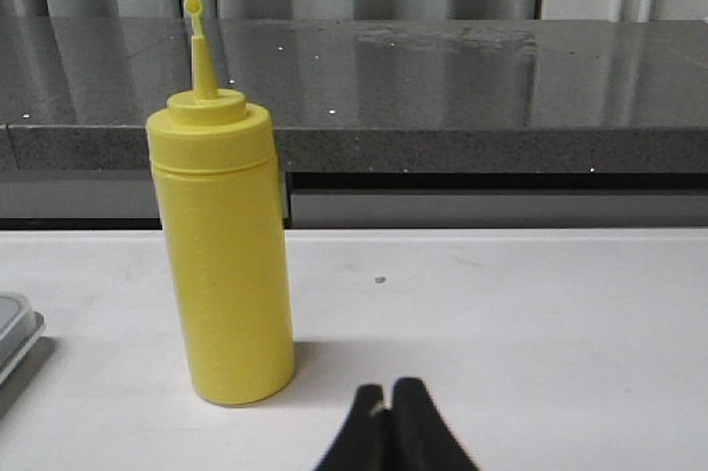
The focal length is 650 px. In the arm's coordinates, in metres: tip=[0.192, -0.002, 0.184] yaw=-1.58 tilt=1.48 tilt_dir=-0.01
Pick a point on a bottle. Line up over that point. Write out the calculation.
Bottle: at (212, 147)
Spot straight below the gripper: below the image
Offset right in the image ≈ -0.088 m
Offset up in the image ≈ 0.208 m
Image right, in the arm's axes = (cos(yaw), sin(yaw)) = (cos(-1.58), sin(-1.58)) = (-0.009, -1.000)
Image up, in the arm's axes = (-sin(yaw), cos(yaw)) = (1.000, -0.009)
Move = offset right × image right + offset up × image up = -0.088 × (-0.009, -1.000) + 0.208 × (1.000, -0.009) = (0.209, 0.086) m
Target = tip + move = (0.192, -0.002) + (0.209, 0.086) = (0.401, 0.084) m
Distance to move = √(0.209² + 0.086²) = 0.226 m
Lined up to begin with (within 0.02 m)? 0.226 ≥ 0.02, so no
